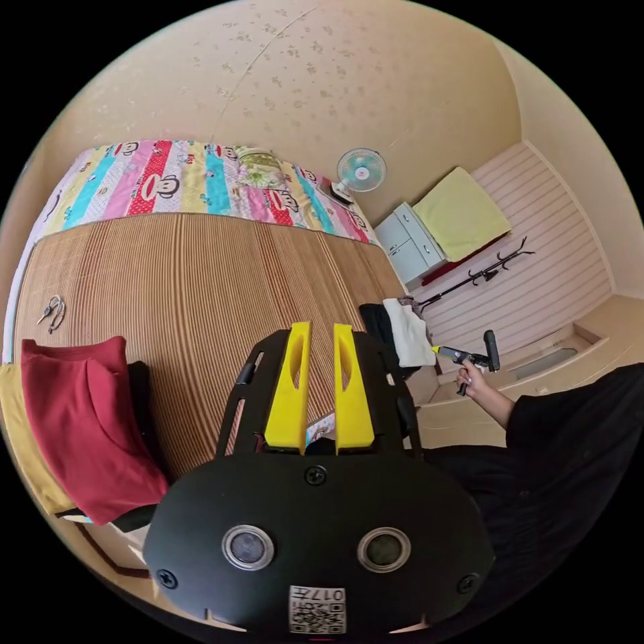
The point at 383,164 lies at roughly 38.9 in from the camera.
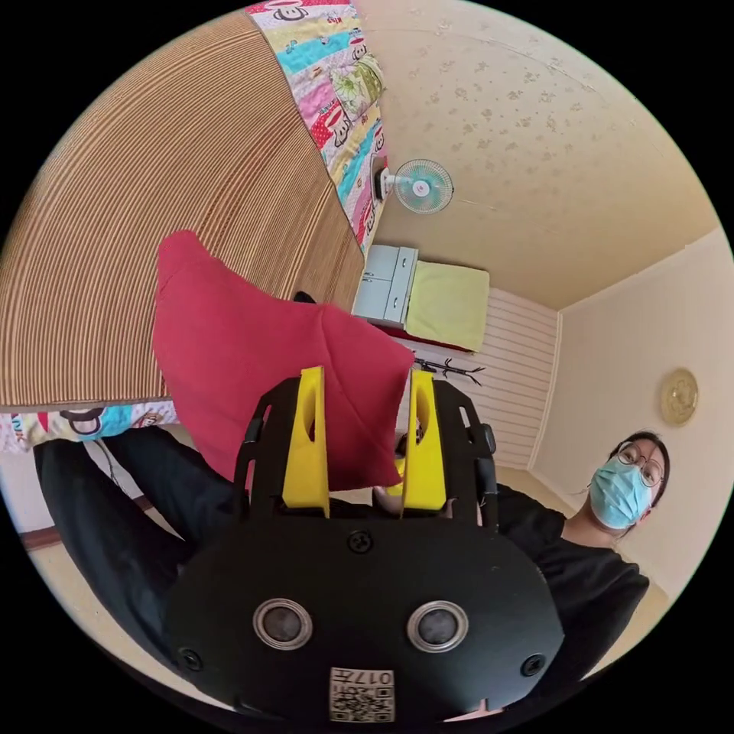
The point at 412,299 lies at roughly 86.0 in from the camera.
